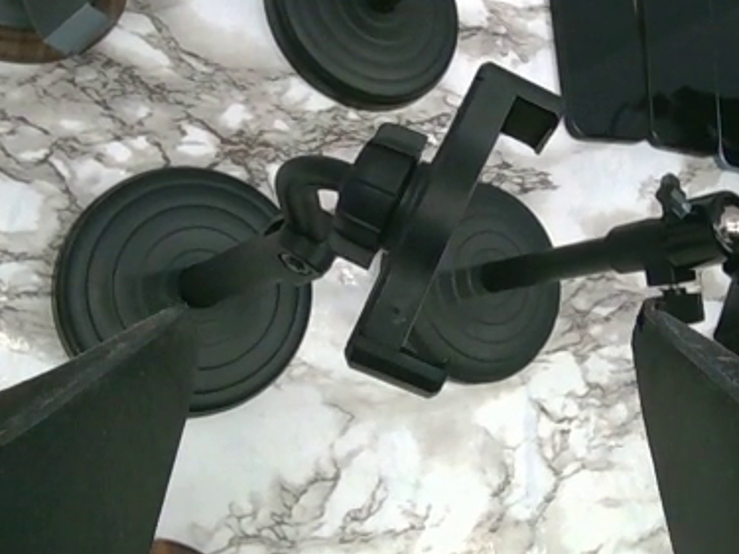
Prompt: distance from the point at 302,32 to the point at 77,529?
(A) 322 millimeters
(B) 582 millimeters
Response: A

Prompt: Q: distance between the point at 497,434 and the point at 515,334?
(A) 212 millimeters
(B) 110 millimeters
(C) 57 millimeters
Response: C

Prompt: At what distance from the camera does the point at 77,529 appear?
(A) 203 millimeters
(B) 109 millimeters
(C) 379 millimeters
(D) 708 millimeters
Response: B

Prompt: Guess how far the point at 115,517 is from the lens.
(A) 41 millimeters
(B) 70 millimeters
(C) 120 millimeters
(D) 206 millimeters
Response: C

Prompt: I'm trying to figure out if the point at 330,290 or the point at 637,470 is closer to the camera. Which?
(A) the point at 637,470
(B) the point at 330,290
Response: B

Prompt: What's the depth of the point at 302,32 in this frame?
(A) 846 millimeters
(B) 180 millimeters
(C) 390 millimeters
Response: C

